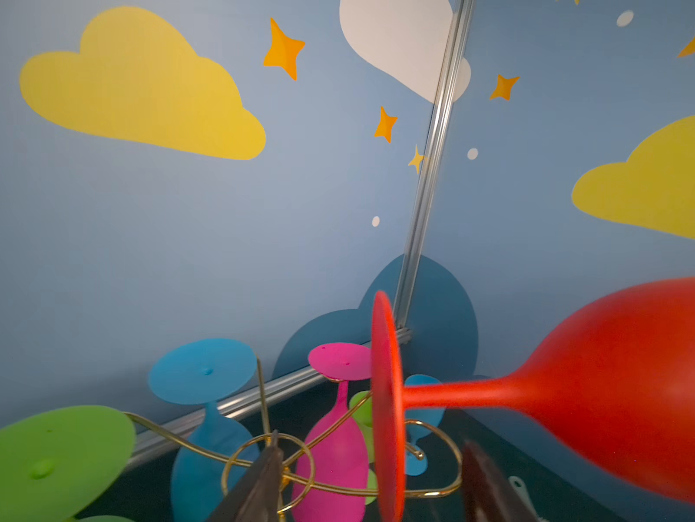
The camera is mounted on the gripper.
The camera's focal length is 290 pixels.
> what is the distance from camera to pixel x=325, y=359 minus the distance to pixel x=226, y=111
-16.4 centimetres, approximately.
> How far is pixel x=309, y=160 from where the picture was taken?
It's about 55.2 centimetres away.
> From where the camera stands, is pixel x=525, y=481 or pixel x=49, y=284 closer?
Closer: pixel x=49, y=284
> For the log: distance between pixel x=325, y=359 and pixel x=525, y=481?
My estimate is 57.4 centimetres.
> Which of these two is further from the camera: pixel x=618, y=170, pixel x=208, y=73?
Pixel x=618, y=170.
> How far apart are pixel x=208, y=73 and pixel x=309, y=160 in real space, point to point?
Estimated: 18.4 centimetres.
